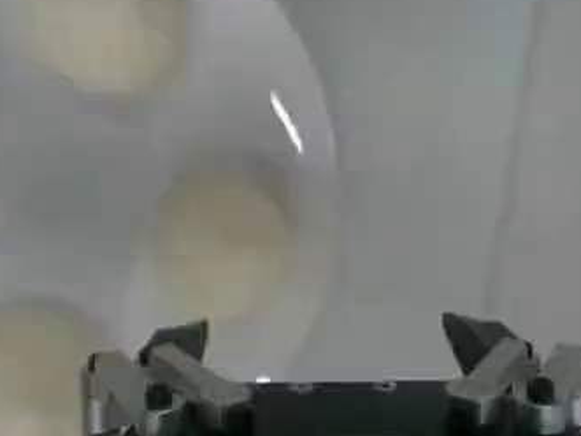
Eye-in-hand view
How much farther than the point at column 44, row 243 is the point at column 288, row 217 from the camera in inches? Just the number. 2.4
Guess how far the point at column 76, row 319 is from the lens. (in inches) Just the number. 11.9
Please report the distance between the lens and the point at column 451, row 290. (in inches) Just the number. 17.8
Taking depth into account, what's the distance between the point at column 76, row 319 and the point at column 451, row 290 in inches? Just the number. 11.0
Estimate the extra distance from the camera to the point at column 318, row 51 compared with the point at column 51, row 43. (in inches) Just the number. 3.4
In this picture, how far from the camera is the point at column 411, row 157 in inches? Just the number. 16.5
Between the point at column 411, row 157 and the point at column 44, row 243, how far is it in inches? Just the number. 9.9
